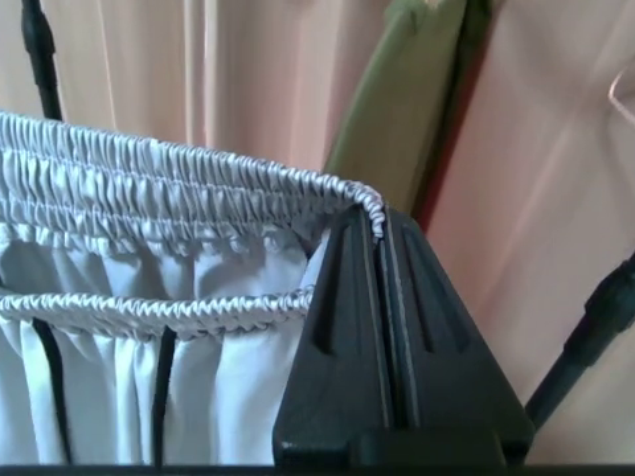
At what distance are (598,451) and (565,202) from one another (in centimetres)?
43.3

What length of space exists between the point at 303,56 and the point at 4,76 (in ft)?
1.986

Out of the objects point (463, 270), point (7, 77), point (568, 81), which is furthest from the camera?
point (7, 77)

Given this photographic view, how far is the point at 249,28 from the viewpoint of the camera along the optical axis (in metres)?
0.506

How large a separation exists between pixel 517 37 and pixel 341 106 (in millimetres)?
206

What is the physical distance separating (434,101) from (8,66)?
0.749 meters

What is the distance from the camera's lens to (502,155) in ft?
1.517

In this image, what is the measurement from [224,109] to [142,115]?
15.6 cm

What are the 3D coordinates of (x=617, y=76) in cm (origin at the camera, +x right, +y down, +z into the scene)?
(27.8, -15.0, 37.7)

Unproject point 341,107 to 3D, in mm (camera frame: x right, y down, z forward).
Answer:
(31, -159, 522)

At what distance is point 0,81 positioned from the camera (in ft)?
2.623

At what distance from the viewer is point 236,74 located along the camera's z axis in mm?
534

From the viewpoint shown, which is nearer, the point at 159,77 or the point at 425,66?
the point at 425,66

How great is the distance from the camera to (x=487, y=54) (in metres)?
0.420

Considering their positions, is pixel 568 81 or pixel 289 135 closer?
pixel 568 81

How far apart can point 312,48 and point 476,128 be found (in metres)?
0.212

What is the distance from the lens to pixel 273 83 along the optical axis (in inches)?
21.47

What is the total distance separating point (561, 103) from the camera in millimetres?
409

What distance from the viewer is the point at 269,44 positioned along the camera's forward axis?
0.520 meters

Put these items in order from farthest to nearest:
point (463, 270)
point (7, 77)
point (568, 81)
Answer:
point (7, 77)
point (463, 270)
point (568, 81)

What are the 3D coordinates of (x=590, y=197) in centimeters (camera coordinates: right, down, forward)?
(29.3, -4.3, 44.0)

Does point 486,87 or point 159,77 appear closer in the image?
point 486,87

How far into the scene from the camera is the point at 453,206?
0.522 m
